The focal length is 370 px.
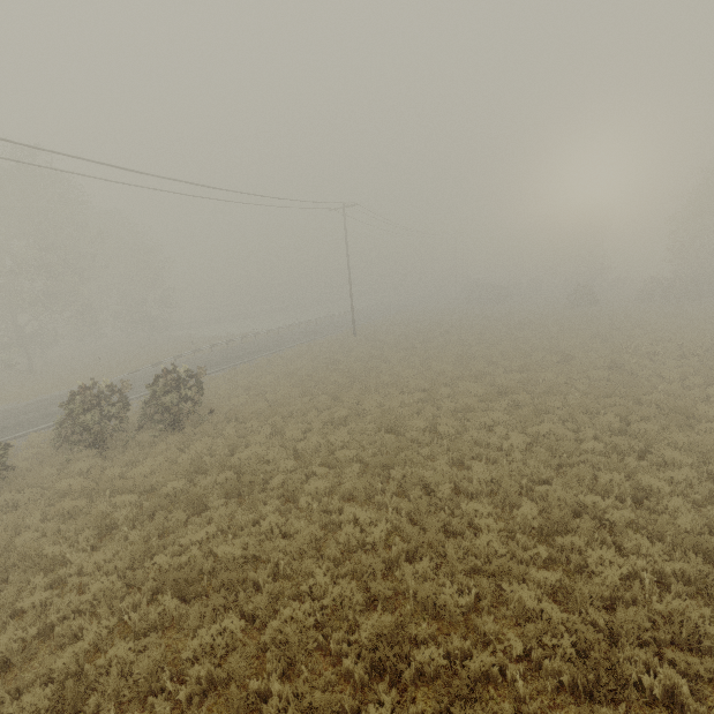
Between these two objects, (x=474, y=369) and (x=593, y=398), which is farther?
(x=474, y=369)

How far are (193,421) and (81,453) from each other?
13.5ft

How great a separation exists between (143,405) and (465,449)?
42.8 ft

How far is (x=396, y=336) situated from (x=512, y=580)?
2682 centimetres

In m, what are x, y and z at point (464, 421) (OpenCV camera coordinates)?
(4.07, 2.47, 14.03)

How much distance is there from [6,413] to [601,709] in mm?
27244

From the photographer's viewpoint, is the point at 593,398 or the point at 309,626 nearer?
the point at 309,626

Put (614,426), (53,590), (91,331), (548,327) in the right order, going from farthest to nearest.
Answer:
1. (91,331)
2. (548,327)
3. (614,426)
4. (53,590)

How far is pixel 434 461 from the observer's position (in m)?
11.4

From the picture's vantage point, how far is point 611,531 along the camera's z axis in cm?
779

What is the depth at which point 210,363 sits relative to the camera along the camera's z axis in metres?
28.7

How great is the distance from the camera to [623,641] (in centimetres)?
520

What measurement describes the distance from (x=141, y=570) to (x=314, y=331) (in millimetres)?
34990

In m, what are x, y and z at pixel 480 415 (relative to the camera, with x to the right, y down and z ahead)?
(4.51, 2.17, 13.50)

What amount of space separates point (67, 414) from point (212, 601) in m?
10.8

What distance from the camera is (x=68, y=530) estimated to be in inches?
366

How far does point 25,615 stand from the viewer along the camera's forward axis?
6.47m

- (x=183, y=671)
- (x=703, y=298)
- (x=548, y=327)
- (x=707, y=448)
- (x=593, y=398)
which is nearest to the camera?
(x=183, y=671)

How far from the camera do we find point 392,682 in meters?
5.23

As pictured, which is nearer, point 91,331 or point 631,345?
point 631,345

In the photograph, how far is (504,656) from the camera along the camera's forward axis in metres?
5.24

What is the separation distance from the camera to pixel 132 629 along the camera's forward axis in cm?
644

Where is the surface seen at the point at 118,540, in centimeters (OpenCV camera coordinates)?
(-572, 440, 880)
